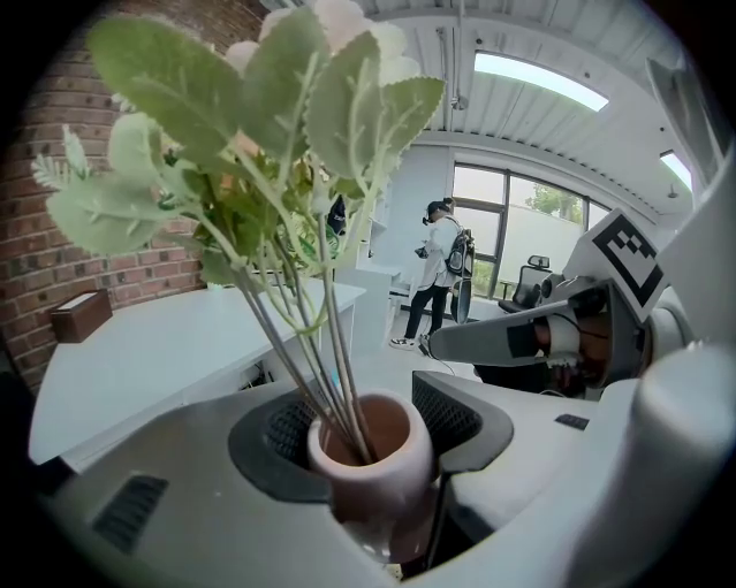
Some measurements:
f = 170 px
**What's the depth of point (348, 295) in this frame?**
Estimated at 84.3 cm.

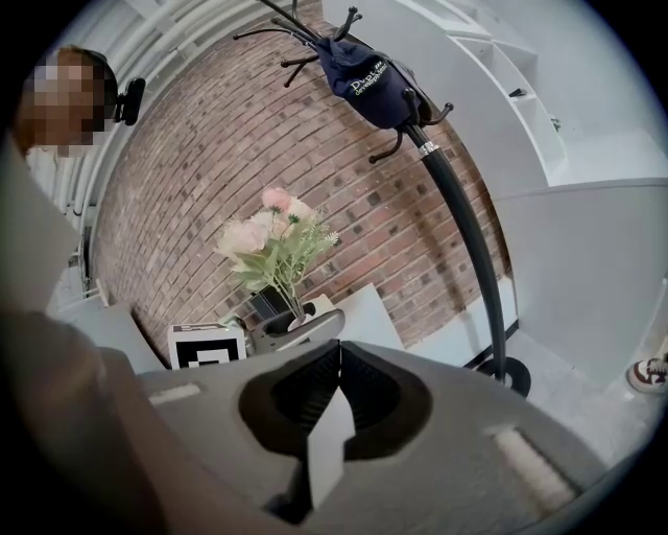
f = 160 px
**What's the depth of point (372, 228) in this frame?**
Estimated at 52.8 cm.

